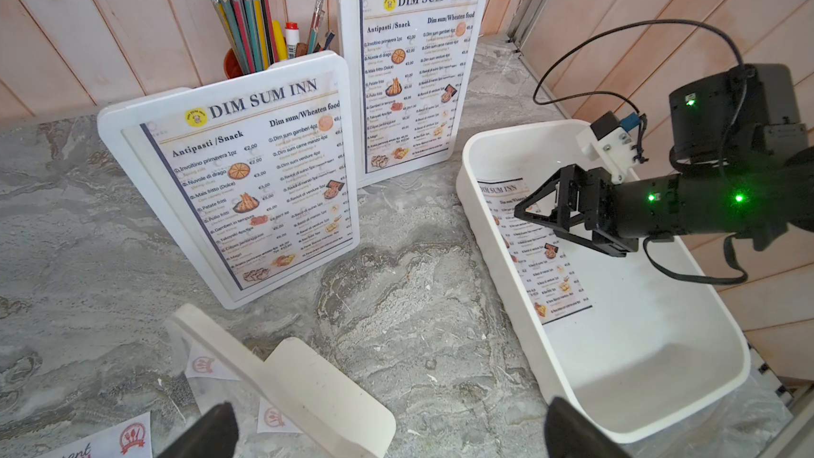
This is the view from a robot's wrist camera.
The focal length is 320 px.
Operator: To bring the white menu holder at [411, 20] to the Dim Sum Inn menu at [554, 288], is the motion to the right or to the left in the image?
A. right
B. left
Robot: A.
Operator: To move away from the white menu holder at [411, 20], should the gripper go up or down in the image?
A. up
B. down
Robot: B.
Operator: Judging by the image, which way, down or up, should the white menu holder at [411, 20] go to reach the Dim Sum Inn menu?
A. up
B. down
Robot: B.
